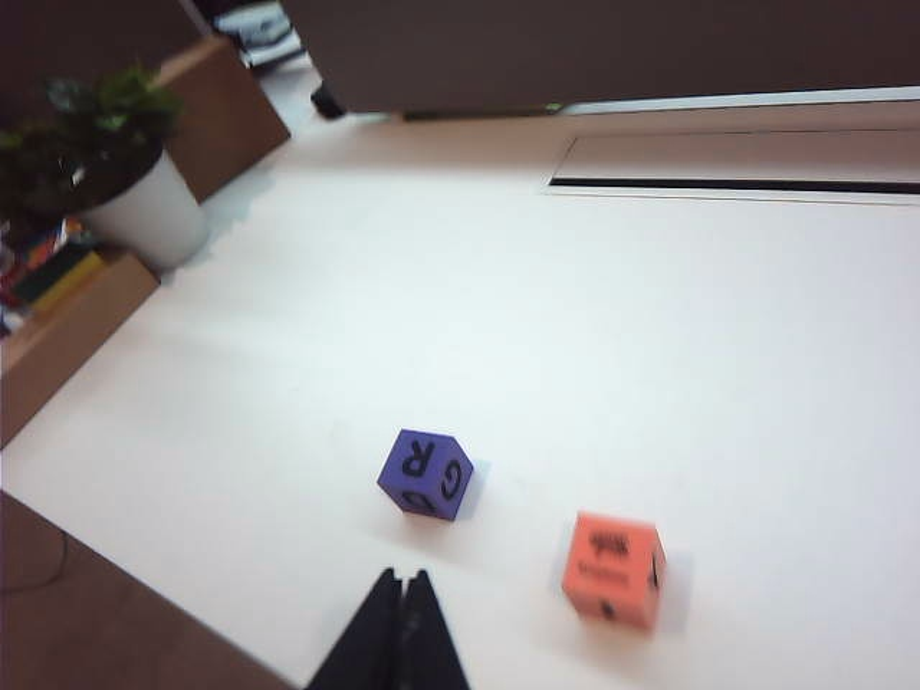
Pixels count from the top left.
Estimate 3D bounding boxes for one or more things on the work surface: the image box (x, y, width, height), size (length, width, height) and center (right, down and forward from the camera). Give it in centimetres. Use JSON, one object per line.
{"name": "orange cube", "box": [562, 512, 104, 118], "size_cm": [5.5, 5.3, 5.1], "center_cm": [10.3, 15.0, 42.4]}
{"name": "purple cube", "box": [378, 430, 95, 90], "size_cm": [5.6, 5.2, 5.2], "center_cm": [-2.3, 10.9, 52.3]}

